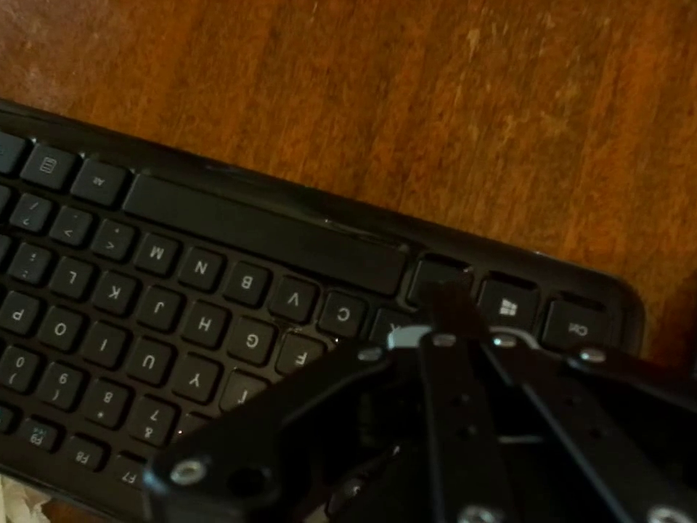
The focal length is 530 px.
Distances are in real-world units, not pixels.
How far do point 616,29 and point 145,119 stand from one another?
0.200m

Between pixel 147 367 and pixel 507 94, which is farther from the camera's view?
pixel 507 94

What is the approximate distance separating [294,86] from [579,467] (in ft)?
0.623

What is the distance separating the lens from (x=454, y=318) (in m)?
0.141

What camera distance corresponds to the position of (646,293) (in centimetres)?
19.8

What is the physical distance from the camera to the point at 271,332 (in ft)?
0.624

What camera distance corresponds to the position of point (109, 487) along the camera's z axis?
18.5 centimetres

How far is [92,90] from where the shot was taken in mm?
239

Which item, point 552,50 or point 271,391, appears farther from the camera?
point 552,50

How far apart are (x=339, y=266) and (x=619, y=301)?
0.323 feet

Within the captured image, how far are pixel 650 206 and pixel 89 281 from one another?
0.215 metres

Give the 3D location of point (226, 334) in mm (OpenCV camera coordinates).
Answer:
(-45, 27, 194)

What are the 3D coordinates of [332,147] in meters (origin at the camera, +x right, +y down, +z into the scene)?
(-0.007, -0.047, 0.221)

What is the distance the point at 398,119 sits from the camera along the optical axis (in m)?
0.220

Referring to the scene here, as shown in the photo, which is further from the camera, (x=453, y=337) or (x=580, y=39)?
(x=580, y=39)

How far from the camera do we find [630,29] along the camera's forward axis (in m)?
0.216

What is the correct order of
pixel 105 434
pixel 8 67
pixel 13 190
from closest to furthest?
pixel 105 434, pixel 13 190, pixel 8 67

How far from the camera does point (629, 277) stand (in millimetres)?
200

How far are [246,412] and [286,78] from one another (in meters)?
0.168

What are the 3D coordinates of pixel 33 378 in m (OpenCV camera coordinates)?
(-0.116, 0.043, 0.195)

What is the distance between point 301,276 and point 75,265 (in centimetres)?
8.8

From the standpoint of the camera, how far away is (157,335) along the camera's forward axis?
19.7 cm

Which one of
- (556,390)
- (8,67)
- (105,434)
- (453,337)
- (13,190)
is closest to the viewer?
(556,390)
